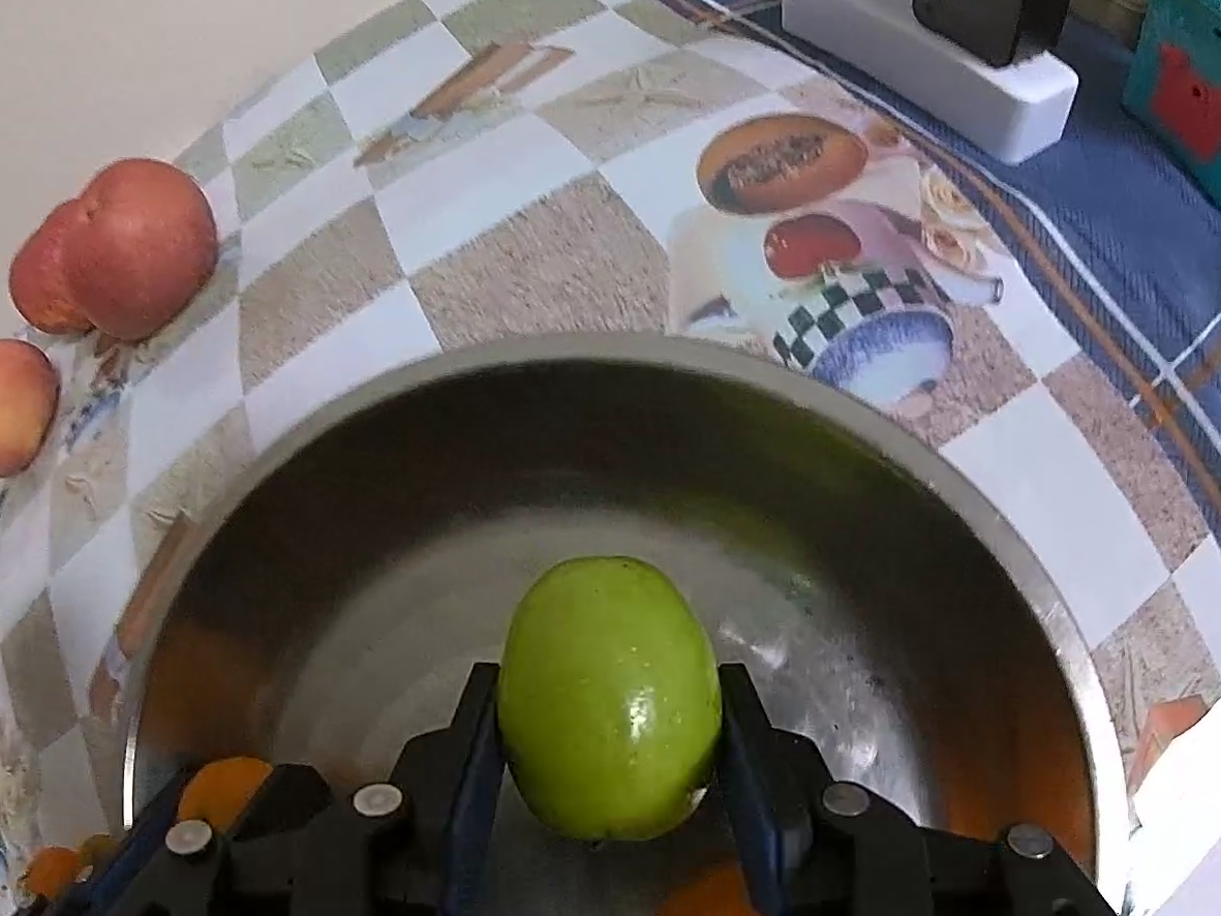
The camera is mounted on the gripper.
Input: The green fruit: how wide? In cm, please. Roughly is fine. Number only.
Output: 4
Input: i need the depth for the white power strip
In cm, please. Roughly is fine. Number only.
Output: 14
Input: Checking: how far is the green fruit located at (611, 697) from the white power strip located at (927, 48)? In cm, please. Roughly is fine. Number only.
Output: 22
